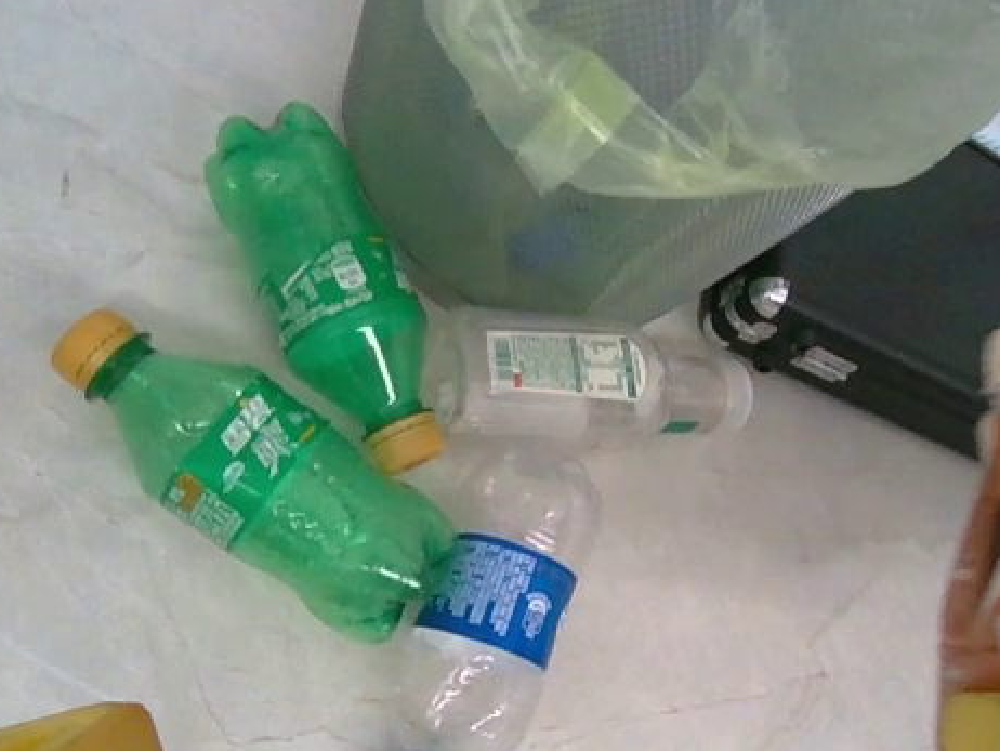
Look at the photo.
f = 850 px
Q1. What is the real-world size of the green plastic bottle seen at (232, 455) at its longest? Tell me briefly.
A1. I'd guess 160 mm.

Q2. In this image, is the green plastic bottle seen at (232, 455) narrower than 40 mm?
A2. No

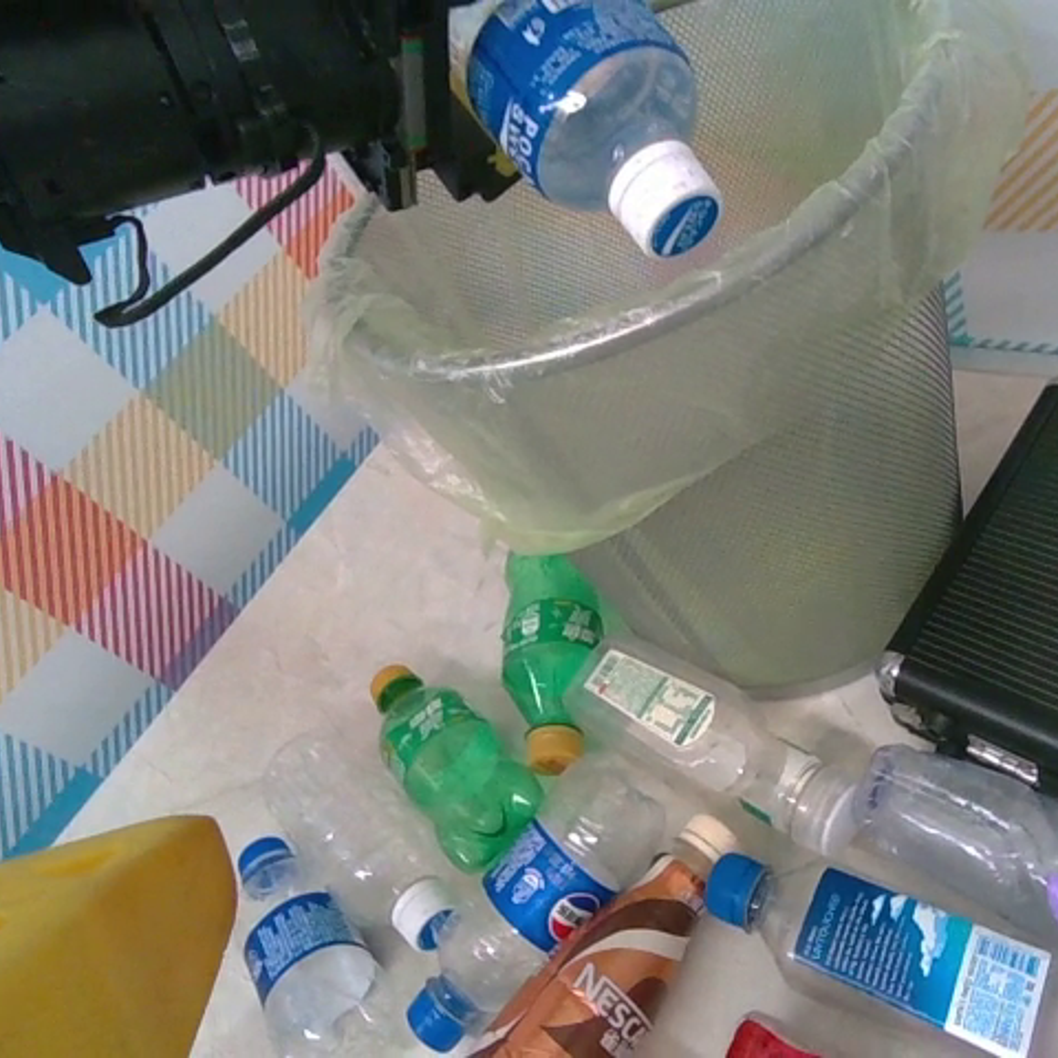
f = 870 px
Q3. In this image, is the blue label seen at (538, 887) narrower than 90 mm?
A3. Yes

